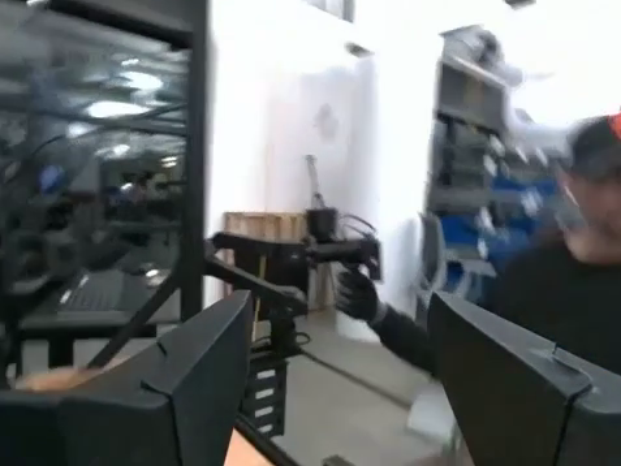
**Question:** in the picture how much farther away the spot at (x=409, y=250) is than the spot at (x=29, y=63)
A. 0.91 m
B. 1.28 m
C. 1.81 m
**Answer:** A

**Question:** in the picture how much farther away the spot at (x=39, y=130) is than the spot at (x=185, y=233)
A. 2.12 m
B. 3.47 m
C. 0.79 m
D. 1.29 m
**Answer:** A

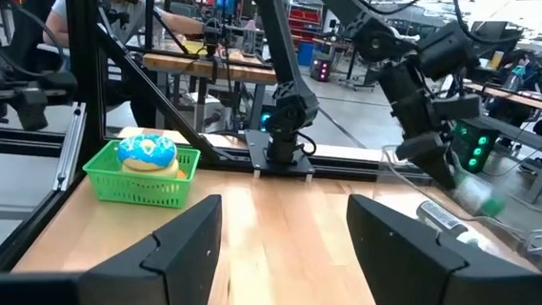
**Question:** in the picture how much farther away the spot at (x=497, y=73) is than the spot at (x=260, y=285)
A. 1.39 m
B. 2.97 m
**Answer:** B

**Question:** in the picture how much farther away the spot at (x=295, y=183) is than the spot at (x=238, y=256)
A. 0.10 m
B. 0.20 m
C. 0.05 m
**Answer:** B

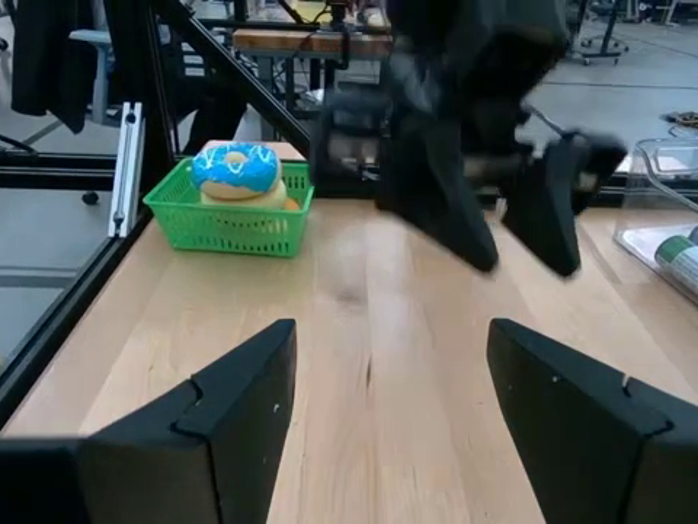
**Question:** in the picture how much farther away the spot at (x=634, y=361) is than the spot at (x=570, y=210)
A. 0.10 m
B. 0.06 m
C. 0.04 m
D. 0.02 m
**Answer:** A

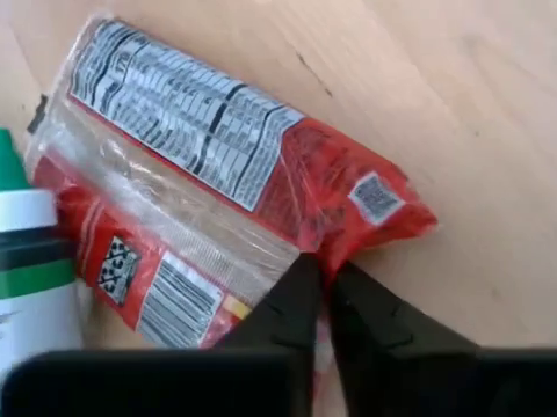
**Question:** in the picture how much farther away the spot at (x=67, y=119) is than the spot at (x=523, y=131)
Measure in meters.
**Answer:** 0.06 m

